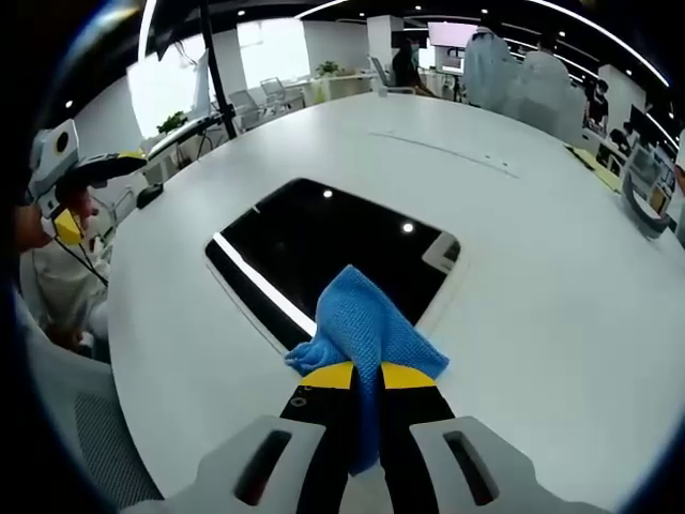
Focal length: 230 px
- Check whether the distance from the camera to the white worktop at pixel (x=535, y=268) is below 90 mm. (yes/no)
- No
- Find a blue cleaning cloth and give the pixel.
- (x=367, y=321)
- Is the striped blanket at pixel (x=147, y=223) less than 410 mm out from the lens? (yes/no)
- There isn't a striped blanket in this view.
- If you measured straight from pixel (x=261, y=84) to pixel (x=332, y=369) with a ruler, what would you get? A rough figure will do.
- 4444 mm
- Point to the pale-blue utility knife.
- The camera can't see the pale-blue utility knife from here.
